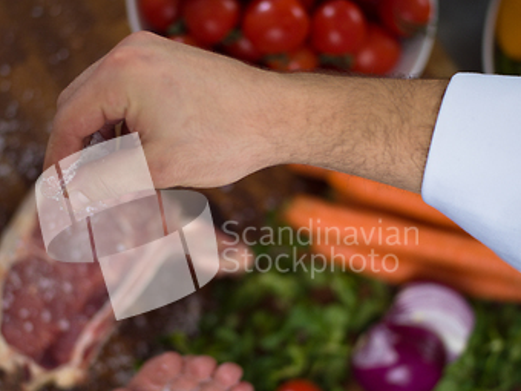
<question>Which sits closer to the camera, the surface at (x=23, y=312) or the surface at (x=403, y=215), in this frame?</question>
<answer>The surface at (x=23, y=312)</answer>
<question>Report the depth value at the raw steak located at (x=54, y=304).</question>
<answer>51.5 cm</answer>
<question>What's the spatial distance between the red tomato located at (x=276, y=22) and the raw steak located at (x=54, y=304)?</question>
<answer>21.0 cm</answer>
<question>please estimate depth for the red tomato located at (x=276, y=22)</question>
<answer>48.8 cm</answer>
<question>Need depth of the surface at (x=397, y=308) from the camera.</question>
<answer>57.5 cm</answer>
<question>Between the surface at (x=397, y=308) and the surface at (x=403, y=215), what's the distance?</question>
<answer>6.5 cm</answer>
<question>Distance of the surface at (x=380, y=9) from the lens?</question>
<answer>52.5 cm</answer>
